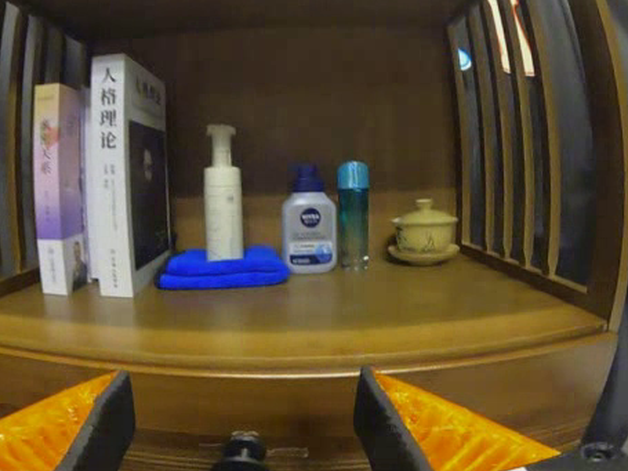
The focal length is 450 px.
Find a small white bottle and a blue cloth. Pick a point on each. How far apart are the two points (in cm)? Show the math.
Small white bottle: pixel (221, 173), depth ≈ 51.4 cm
Blue cloth: pixel (258, 270), depth ≈ 45.9 cm
Gap in the image plane ≈ 12.5 cm
Depth gap = 51.4 - 45.9 = 5.5 cm
Distance = √(gap in the image plane² + depth gap²) = √(12.5² + 5.5²) = 13.7 cm
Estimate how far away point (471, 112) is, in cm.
55.0
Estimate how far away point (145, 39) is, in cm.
61.3
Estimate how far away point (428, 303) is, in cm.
36.9
